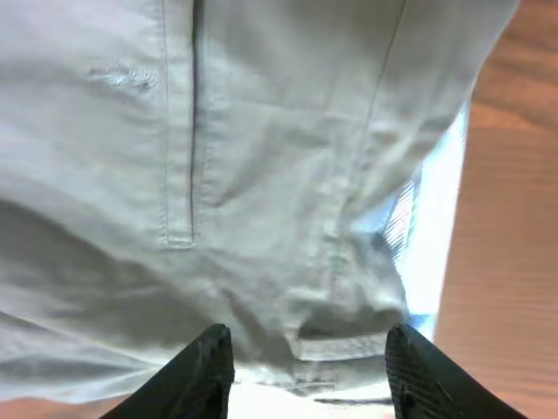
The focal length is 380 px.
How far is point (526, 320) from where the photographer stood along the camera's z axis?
0.707 feet

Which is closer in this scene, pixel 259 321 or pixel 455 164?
pixel 455 164

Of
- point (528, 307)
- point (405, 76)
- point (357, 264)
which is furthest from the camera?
point (528, 307)

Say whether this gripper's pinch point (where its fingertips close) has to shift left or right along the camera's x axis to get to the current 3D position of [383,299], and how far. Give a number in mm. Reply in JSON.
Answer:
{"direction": "right", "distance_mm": 43}

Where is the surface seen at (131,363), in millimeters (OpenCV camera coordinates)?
(-82, 86, 217)

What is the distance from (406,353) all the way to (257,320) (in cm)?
12.8

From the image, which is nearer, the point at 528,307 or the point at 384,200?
the point at 384,200

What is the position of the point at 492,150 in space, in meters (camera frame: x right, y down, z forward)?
(0.107, -0.030, 0.182)

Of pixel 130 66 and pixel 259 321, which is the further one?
pixel 259 321

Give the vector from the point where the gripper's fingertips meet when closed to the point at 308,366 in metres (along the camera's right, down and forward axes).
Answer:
(0.008, 0.044, 0.093)

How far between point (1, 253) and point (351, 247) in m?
0.174

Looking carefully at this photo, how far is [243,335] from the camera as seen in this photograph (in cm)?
19.6

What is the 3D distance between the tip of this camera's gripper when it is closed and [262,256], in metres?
0.094

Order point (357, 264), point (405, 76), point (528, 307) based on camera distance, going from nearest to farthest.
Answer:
point (405, 76), point (357, 264), point (528, 307)

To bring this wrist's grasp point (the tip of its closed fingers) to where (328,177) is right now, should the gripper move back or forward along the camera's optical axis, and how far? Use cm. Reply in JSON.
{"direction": "forward", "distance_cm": 7.6}

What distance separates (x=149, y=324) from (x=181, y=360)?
0.144 m

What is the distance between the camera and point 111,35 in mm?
160

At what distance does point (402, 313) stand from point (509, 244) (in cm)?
7.8

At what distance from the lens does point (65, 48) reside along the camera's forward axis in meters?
0.165

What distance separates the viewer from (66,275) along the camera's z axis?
0.203 metres

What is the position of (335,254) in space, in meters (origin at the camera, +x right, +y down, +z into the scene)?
(0.027, 0.021, 0.180)

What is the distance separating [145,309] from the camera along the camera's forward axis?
204 mm

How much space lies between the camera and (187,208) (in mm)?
183

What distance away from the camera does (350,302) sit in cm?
18.2

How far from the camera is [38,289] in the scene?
203 mm

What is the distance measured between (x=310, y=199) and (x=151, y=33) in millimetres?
95

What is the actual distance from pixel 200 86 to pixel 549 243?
19.9 cm
